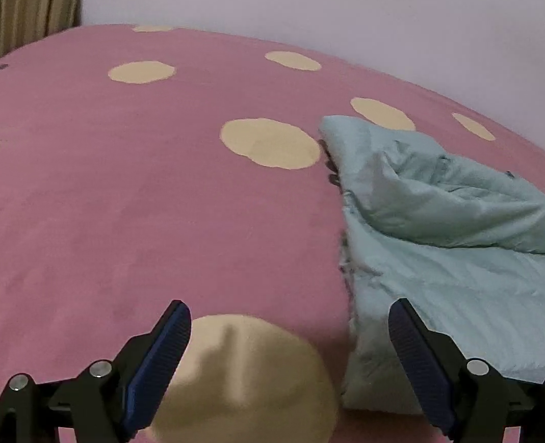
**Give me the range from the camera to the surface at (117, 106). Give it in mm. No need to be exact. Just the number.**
316

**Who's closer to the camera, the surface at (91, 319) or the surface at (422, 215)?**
surface at (91, 319)

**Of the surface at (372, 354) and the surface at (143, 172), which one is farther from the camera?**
surface at (143, 172)

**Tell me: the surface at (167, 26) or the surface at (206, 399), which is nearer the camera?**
surface at (206, 399)

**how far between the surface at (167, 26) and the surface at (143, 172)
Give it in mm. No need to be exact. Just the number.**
609

